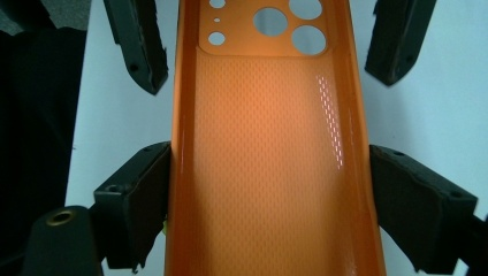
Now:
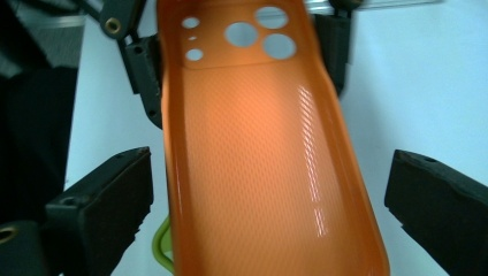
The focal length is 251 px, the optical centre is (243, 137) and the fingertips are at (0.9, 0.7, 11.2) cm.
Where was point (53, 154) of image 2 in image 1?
[58, 121]
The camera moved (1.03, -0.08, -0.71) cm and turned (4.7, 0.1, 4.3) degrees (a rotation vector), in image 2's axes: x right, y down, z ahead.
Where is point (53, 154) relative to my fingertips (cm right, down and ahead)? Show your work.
In image 1: (58, 121)
Lens distortion: small
With the camera's turn undone = (58, 121) rotated by (-4.7, -0.1, -4.3) degrees = (57, 156)
Shift in x = 57 - 53 = 4 px, too small to triangulate
Depth ≈ 23.8 cm
Right of the camera ≈ -18.2 cm
Down from the camera ≈ 1.6 cm
Offset = (right, down, depth) - fingertips = (-18.2, 1.6, 23.8) - (0.9, 0.7, 11.2) = (-19.1, 0.9, 12.6) cm
Between the fingers? no
